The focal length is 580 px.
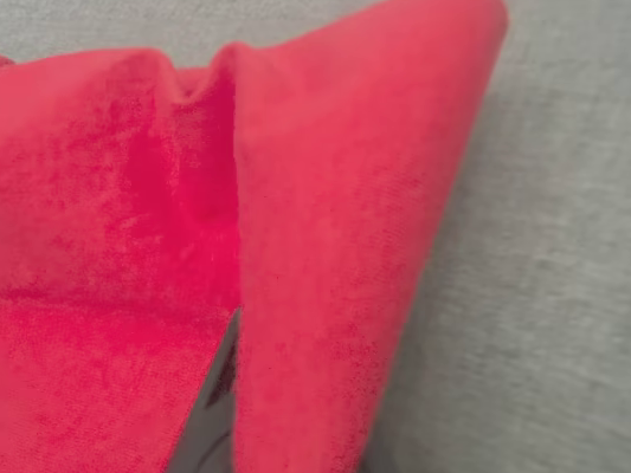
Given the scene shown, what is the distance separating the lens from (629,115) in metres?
0.091

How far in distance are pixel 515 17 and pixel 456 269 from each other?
5.0 cm

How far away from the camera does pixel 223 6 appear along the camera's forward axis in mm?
150

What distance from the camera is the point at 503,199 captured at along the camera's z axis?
92mm

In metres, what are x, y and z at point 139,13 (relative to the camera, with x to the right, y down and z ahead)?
(-0.051, -0.064, 0.168)

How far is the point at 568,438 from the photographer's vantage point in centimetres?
7.5

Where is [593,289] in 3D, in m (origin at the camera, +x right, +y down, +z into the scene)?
(0.037, 0.007, 0.081)

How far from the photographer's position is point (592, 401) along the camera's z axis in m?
0.075

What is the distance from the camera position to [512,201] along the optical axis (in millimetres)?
92

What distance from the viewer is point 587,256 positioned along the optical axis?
0.083m

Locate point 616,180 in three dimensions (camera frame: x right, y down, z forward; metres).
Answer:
(0.042, -0.008, 0.087)

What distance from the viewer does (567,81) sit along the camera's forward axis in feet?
0.321

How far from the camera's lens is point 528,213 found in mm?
90

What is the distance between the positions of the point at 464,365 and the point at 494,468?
0.014m
